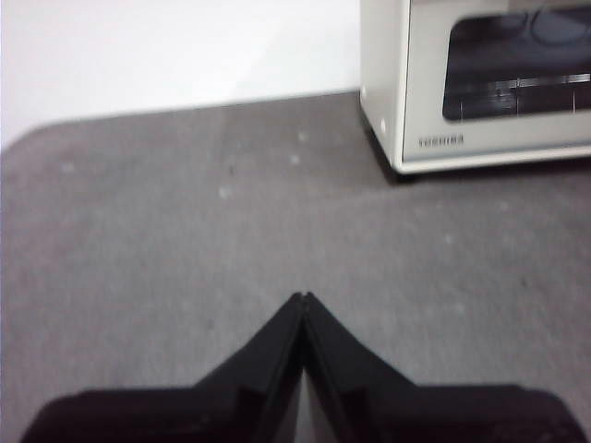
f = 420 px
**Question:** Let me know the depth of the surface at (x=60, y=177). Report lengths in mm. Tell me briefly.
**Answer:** In this image, the depth of the surface at (x=60, y=177) is roughly 502 mm.

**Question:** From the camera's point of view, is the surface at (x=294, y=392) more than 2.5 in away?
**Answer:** yes

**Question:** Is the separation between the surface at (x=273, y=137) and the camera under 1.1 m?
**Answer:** yes

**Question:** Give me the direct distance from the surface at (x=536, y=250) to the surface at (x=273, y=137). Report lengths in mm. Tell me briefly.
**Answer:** Taking depth into account, the surface at (x=536, y=250) and the surface at (x=273, y=137) are 345 mm apart.

